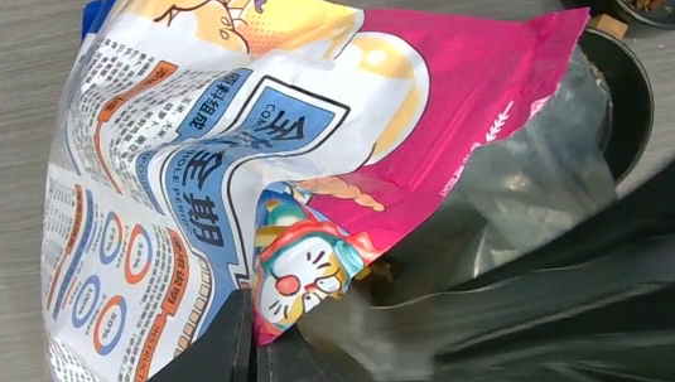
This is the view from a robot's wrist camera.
how far away is the spot at [276, 149] from the camera in this shot
No need to be exact.
16 centimetres
Tell me the distance from the viewpoint to the spot at [95, 119]. No need to be exact.
20 centimetres
Seen from the camera, which is farther off, the spot at [49, 10] or the spot at [490, 285]?
The spot at [49, 10]
When you look at this picture and think about how far things are from the camera, which would you say is nearer, the spot at [661, 104] or the spot at [184, 295]?
The spot at [184, 295]
Is the spot at [618, 102] in excess of 20 centimetres from the lens?
Yes
Judging from the image, how far is the spot at [184, 295] from the spot at [490, 285]? No need to be exact.
10 centimetres
